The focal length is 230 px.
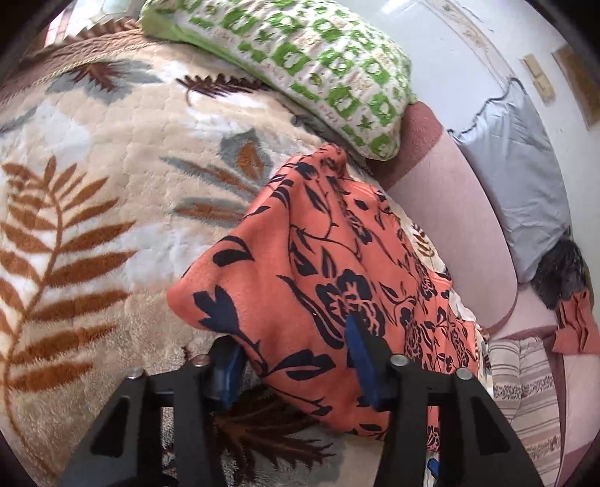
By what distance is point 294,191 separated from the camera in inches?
6.35

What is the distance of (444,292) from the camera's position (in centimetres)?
30.7

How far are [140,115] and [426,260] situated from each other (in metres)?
0.487

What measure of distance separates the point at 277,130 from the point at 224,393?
0.267 metres

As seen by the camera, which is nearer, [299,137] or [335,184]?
[335,184]

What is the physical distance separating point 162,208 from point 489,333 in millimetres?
957

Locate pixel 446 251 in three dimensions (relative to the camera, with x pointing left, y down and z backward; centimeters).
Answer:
(-35.9, -1.5, -47.8)

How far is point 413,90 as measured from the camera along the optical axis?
1.613 feet

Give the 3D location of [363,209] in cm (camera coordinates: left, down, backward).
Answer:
(-7.8, -5.8, -26.7)

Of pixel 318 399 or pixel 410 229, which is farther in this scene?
pixel 410 229

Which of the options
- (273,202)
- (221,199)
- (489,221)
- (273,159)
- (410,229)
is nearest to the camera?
(273,202)

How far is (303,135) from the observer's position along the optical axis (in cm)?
27.2

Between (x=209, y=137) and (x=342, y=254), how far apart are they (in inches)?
6.13

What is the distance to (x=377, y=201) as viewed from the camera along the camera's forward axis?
278 millimetres

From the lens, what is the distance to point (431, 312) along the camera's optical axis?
26.7cm

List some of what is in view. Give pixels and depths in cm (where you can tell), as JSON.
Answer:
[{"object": "leaf-patterned blanket", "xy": [94, 169]}, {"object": "green pillow", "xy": [319, 64], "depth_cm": 22.5}, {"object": "orange floral garment", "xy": [326, 270], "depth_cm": 15.1}]

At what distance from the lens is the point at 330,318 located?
0.128m

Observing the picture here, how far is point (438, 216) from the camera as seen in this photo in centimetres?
44.4
